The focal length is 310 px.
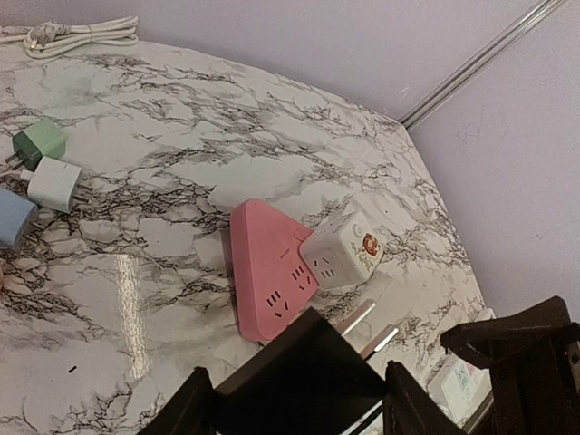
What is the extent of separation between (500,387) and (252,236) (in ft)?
0.769

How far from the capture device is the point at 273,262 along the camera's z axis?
11.29 inches

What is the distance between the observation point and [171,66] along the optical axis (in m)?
0.390

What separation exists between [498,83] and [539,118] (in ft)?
0.464

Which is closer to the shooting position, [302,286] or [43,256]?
[43,256]

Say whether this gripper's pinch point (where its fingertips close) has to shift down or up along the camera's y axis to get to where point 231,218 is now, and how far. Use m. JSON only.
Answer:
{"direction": "up", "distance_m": 0.058}

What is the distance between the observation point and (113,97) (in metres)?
0.309

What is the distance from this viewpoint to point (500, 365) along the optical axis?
0.147m

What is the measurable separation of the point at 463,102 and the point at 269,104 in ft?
1.805

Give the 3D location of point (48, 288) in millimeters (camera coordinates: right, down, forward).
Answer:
(-203, 53, 191)

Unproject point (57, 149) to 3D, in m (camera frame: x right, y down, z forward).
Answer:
(-0.229, -0.071, 0.227)

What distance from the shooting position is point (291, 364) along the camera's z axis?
8.1cm

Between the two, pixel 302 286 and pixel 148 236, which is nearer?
pixel 148 236

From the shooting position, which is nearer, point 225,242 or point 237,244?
point 237,244

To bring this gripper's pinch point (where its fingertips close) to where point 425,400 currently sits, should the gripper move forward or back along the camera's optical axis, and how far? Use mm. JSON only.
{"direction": "back", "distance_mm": 26}

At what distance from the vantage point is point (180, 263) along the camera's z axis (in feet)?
0.899

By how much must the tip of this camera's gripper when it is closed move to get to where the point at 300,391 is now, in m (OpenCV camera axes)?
(0.000, -0.004, -0.012)

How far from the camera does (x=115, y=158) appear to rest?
280 mm

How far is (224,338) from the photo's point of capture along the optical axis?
0.865ft

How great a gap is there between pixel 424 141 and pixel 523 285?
467mm

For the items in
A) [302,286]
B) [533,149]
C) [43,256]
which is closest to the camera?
[43,256]

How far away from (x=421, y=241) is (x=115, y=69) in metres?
0.581

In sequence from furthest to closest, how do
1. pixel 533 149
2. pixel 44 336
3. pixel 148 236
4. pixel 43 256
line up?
1. pixel 533 149
2. pixel 148 236
3. pixel 43 256
4. pixel 44 336

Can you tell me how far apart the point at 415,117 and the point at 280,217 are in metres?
0.668

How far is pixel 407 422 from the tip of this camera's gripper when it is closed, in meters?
0.039

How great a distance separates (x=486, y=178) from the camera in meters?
0.654

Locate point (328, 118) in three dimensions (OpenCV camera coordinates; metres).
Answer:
(0.063, -0.203, 0.562)
